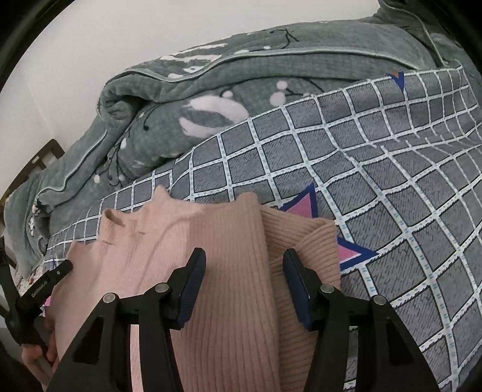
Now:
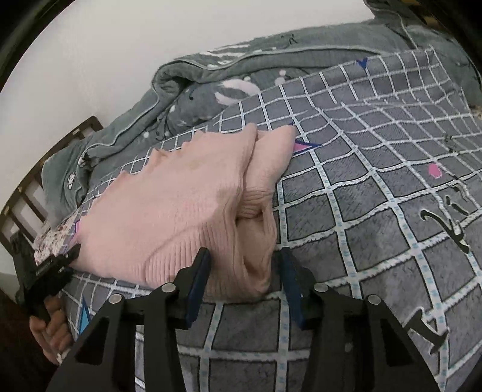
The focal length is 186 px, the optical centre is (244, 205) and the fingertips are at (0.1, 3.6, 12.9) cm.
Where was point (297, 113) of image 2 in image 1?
[314, 159]
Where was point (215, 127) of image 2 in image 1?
[184, 181]
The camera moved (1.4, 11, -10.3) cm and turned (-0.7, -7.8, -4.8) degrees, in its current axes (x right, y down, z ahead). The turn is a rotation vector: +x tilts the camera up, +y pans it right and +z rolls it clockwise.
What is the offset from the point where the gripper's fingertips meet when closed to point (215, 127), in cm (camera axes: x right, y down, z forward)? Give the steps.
In image 1: (184, 181)
Lens distortion: too large to triangulate
Estimated depth ≈ 32.0 cm
Right of the camera ≈ -5.4 cm
Down from the camera ≈ -14.5 cm
From the fingertips = (right, down, depth) - fingertips = (-5.4, -14.5, 32.0) - (0.1, 3.6, 12.9) = (-5.5, -18.1, 19.1) cm
Between the fingers? no
